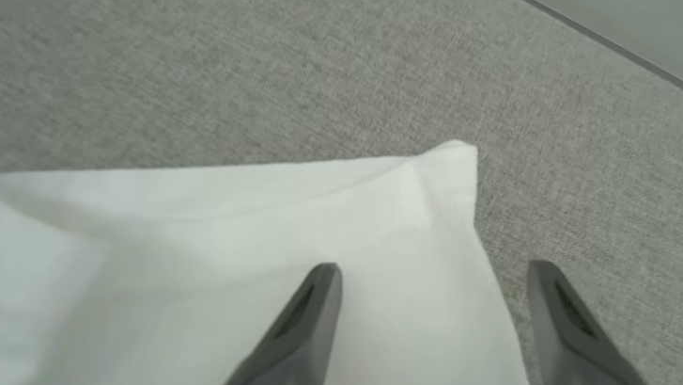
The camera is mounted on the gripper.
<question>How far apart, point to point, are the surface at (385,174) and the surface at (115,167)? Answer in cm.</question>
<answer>Close to 7.3 cm.</answer>
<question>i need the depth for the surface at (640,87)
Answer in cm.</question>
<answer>Roughly 16.5 cm.</answer>
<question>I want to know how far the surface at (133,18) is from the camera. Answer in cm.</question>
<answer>The depth is 15.7 cm.</answer>
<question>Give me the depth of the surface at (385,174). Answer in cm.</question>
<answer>It's 13.6 cm away.</answer>
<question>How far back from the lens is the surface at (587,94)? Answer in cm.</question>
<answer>Approximately 16.0 cm.</answer>
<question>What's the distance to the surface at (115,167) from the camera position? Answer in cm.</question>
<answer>About 13.6 cm from the camera.</answer>
